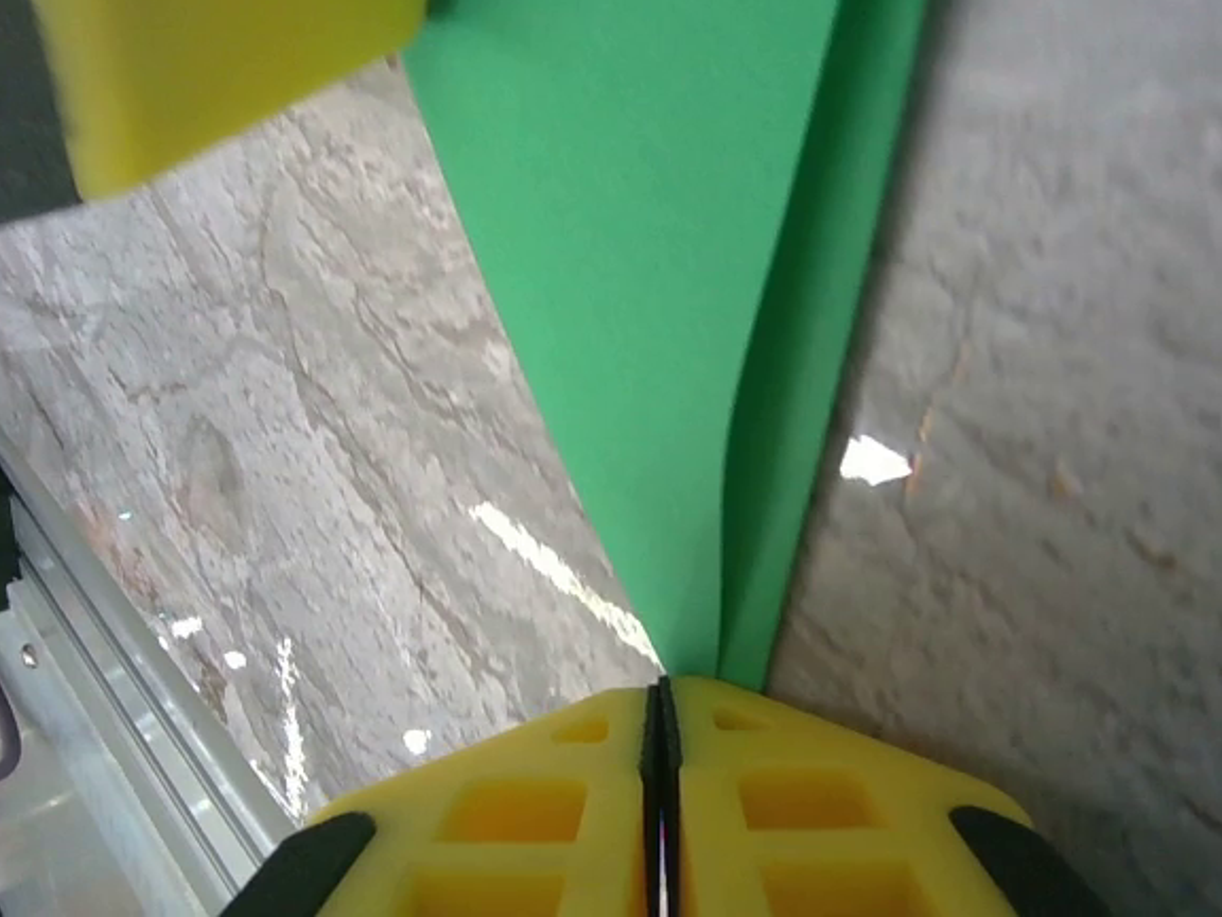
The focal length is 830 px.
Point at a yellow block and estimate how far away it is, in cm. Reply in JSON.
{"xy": [191, 13], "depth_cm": 6.9}
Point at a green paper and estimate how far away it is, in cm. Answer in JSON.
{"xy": [658, 83], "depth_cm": 7.5}
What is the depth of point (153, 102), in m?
0.069
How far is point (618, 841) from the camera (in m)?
0.060
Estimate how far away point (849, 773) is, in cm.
7.0
